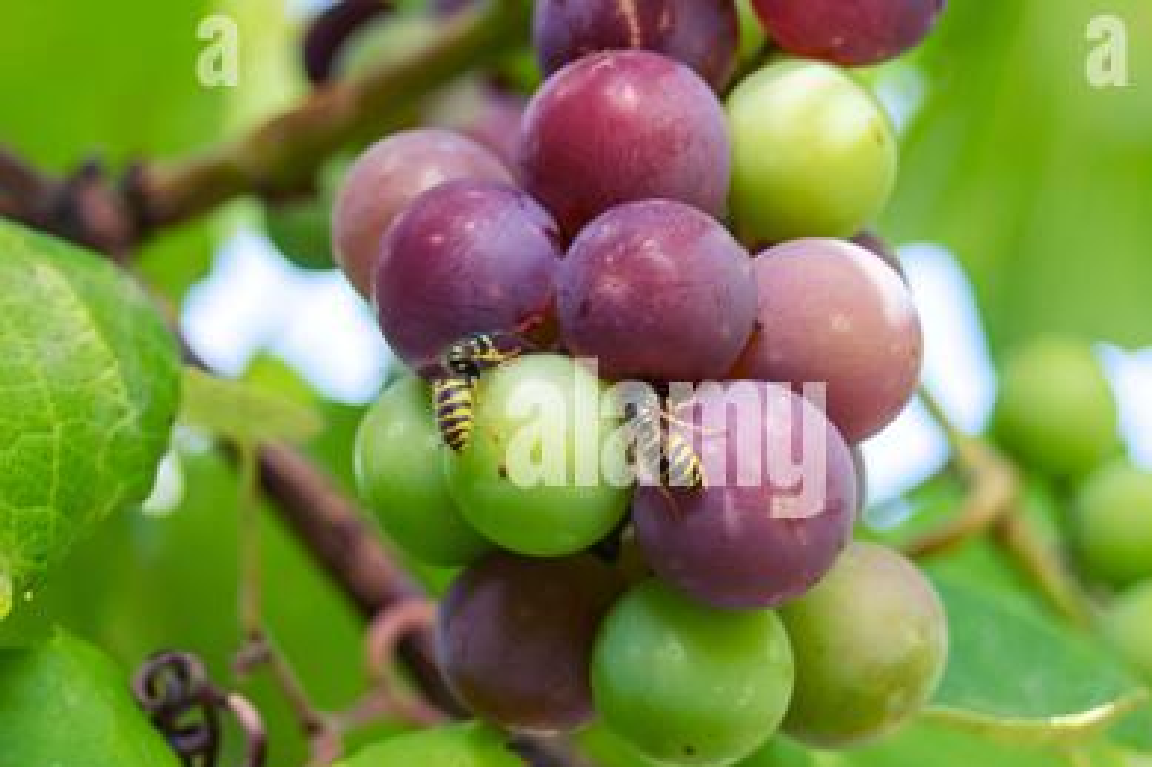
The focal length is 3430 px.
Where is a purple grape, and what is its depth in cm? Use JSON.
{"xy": [750, 498], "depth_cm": 33.5}
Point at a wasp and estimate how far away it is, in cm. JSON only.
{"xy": [466, 380], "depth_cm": 33.9}
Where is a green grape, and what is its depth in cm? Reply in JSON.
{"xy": [863, 647], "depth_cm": 35.5}
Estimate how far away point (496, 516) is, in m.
0.340
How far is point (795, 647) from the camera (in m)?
0.357
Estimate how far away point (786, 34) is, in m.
0.368
